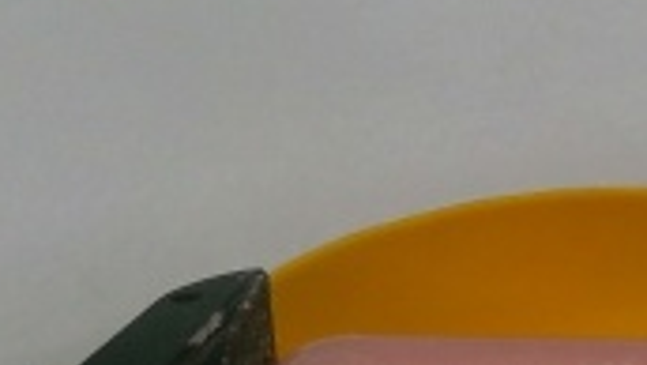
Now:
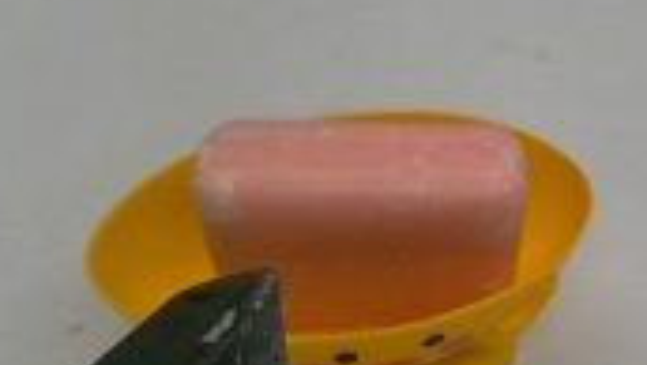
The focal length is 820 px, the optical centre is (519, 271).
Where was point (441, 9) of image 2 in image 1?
out of view
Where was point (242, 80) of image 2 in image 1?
[383, 14]
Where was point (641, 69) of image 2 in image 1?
out of view
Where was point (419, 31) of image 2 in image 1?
out of view
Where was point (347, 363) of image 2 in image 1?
out of view
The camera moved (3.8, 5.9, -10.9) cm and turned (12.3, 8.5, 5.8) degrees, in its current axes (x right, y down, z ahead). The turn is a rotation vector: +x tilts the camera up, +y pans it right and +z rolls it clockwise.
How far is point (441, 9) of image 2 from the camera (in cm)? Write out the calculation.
Match in image 1: out of view, so can't triangulate
Estimated depth ≈ 36.2 cm
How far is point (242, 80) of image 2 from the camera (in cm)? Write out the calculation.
Match in image 1: (383, 14)
Lens distortion: small
With the camera's turn undone = (383, 14) rotated by (-12.3, -8.5, -5.8) degrees = (245, 213)
Disparity in y = 213 − 80 = 133 px
Pixels from centre = 213 − 271 = -58 px
Depth = (focal length × move down − pixels from centre × move ahead) / disparity = (820 × 5.9 − (-58) × (-10.9)) / 133 = (4838 − 632.2) / 133 = 4205.8 / 133 = 31.6 cm
